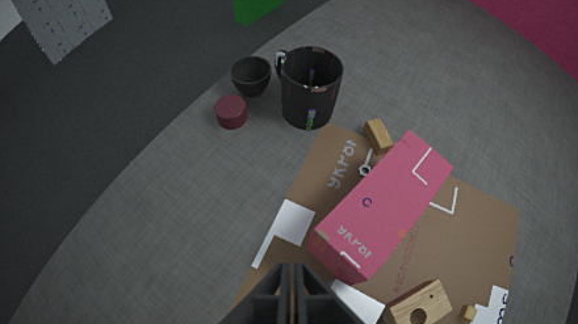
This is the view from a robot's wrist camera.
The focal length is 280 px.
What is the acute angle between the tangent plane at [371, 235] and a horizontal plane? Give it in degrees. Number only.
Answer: 0
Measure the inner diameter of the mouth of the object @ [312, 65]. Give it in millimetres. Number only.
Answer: 77
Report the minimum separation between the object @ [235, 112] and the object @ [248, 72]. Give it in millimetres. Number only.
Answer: 12
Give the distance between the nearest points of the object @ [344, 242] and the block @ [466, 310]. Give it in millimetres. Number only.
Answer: 145
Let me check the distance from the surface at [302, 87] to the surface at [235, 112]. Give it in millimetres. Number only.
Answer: 109
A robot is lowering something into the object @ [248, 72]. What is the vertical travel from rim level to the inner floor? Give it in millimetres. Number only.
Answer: 40
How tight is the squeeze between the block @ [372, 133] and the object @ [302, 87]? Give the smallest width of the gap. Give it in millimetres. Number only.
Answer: 50
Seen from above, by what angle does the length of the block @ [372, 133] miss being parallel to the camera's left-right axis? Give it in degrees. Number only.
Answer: 72
